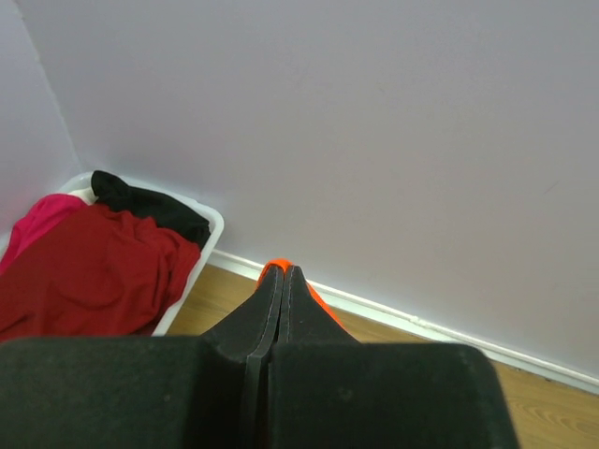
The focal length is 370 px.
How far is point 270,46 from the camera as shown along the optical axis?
391 mm

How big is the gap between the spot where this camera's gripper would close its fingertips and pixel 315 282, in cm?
52.5

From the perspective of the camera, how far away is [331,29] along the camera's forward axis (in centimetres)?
36.4

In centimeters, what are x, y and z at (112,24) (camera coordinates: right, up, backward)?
(-22.0, 23.7, -42.1)

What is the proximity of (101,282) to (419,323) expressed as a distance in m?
0.51

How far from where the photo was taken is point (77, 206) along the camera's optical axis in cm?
56.3

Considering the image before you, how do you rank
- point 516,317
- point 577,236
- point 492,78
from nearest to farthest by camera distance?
point 492,78 → point 577,236 → point 516,317

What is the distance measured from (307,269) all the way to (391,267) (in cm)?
14.8

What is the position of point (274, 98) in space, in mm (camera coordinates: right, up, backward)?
(-32, 155, -434)

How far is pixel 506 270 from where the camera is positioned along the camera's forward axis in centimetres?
52.3

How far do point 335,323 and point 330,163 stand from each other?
0.41 m

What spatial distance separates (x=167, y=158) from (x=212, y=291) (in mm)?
230

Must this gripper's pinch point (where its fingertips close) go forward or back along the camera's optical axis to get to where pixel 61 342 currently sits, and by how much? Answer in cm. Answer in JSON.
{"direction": "back", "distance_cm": 11.5}

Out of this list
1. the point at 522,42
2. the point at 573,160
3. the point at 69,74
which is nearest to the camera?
the point at 522,42

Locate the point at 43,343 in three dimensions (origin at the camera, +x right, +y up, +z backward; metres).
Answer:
(-0.024, -0.011, -0.034)

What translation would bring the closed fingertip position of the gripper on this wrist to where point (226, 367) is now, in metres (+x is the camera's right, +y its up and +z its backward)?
(-0.003, 0.002, 0.106)

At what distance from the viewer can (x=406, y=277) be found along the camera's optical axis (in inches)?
23.32

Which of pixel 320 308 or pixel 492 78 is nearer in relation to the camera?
pixel 320 308

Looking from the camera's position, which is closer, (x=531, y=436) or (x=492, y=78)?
(x=492, y=78)

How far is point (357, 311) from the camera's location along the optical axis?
2.117 feet

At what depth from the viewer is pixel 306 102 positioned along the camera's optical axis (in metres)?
0.43

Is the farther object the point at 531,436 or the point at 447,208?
the point at 531,436

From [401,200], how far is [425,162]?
0.223 ft

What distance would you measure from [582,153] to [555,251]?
149 millimetres

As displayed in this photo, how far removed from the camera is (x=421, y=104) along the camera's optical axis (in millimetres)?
392

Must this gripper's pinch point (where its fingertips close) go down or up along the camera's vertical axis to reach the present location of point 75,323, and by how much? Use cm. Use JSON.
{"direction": "down", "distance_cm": 9.6}

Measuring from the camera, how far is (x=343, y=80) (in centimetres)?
39.6
